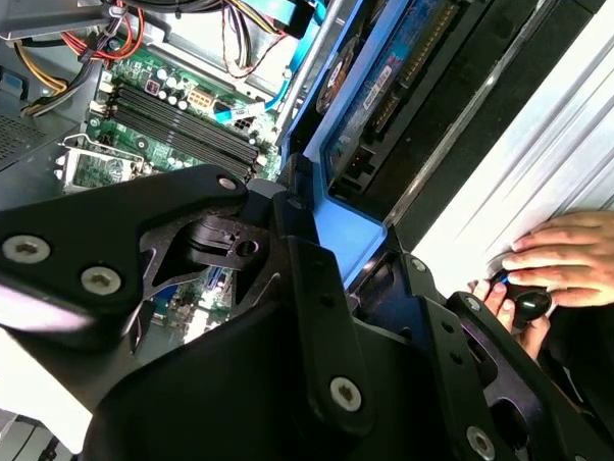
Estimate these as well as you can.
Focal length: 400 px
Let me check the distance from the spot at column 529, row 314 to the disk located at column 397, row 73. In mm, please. Roughly 387 mm in a straight line.
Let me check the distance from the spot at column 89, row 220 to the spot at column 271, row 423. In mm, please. Roughly 50 mm in a straight line.
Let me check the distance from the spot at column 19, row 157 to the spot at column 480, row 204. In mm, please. Roughly 413 mm in a straight line.
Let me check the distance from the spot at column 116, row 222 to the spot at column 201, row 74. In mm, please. Roughly 297 mm in a straight line.
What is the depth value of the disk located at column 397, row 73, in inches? Estimated at 4.9 in.
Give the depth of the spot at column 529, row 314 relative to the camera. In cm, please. Maybe 42.0 cm.
